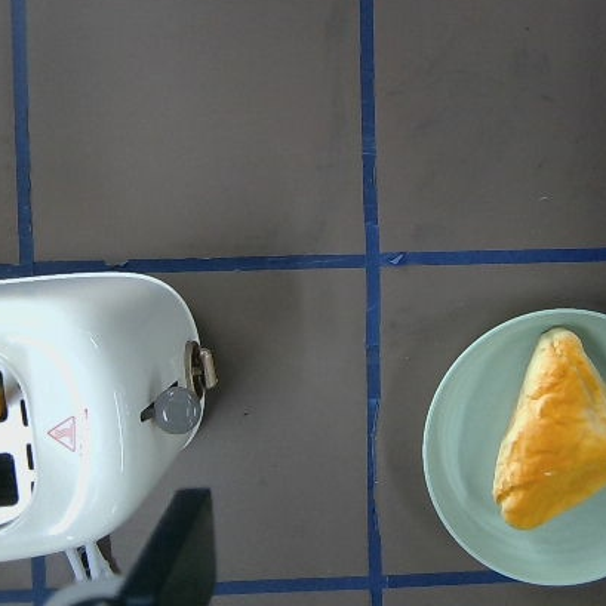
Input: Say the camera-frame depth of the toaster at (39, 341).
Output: ~32.8 cm
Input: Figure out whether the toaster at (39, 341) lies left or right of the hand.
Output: left
